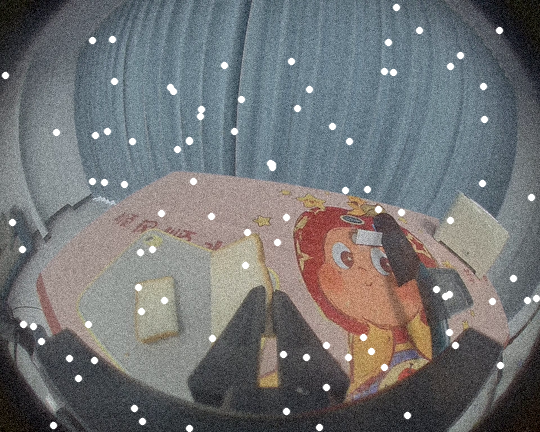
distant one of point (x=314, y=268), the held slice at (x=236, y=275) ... point (x=314, y=268)
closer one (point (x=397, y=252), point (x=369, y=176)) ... point (x=397, y=252)
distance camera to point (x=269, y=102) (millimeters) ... 721
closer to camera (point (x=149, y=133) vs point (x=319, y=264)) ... point (x=319, y=264)
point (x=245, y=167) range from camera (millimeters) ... 948
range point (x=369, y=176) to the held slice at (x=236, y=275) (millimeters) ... 1061
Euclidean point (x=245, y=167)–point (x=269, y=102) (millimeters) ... 432
